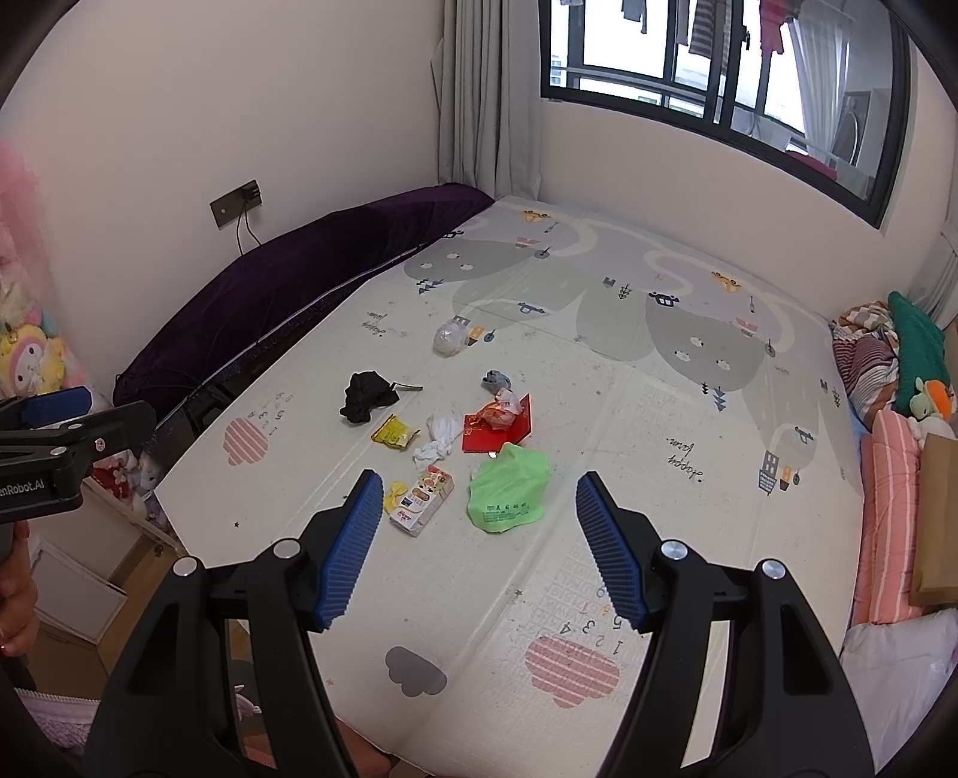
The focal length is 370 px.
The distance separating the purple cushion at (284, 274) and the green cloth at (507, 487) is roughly 81 cm.
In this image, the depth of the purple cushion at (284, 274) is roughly 89 cm.
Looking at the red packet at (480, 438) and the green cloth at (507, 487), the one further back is the red packet.
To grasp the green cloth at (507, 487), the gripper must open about 12 cm.
